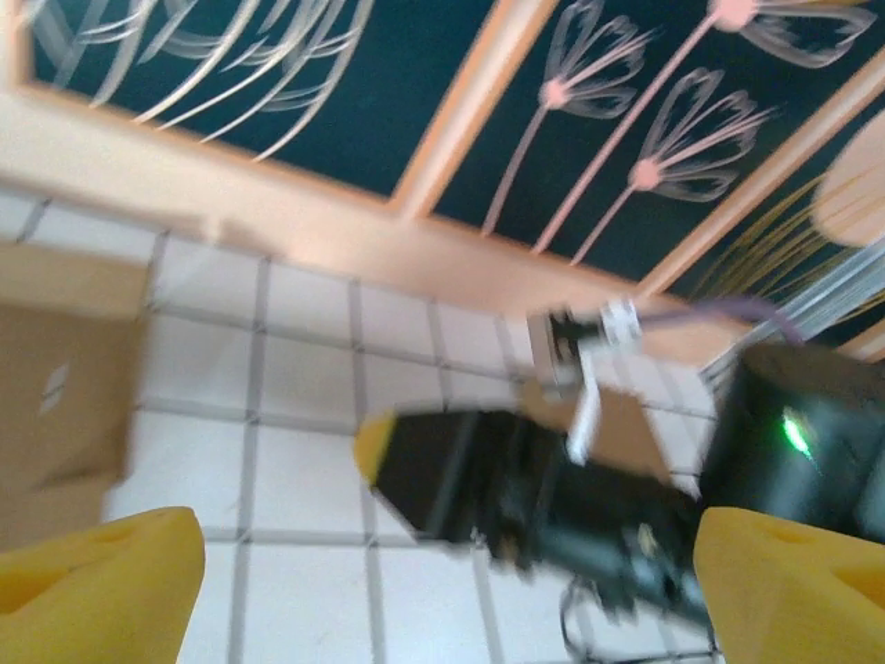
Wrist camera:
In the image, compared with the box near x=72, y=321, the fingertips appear lower.
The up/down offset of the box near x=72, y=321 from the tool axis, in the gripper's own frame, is 11 centimeters down.
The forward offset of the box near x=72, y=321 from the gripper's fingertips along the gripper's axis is 32 centimeters.
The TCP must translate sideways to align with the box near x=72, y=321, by 29 centimeters to the left.
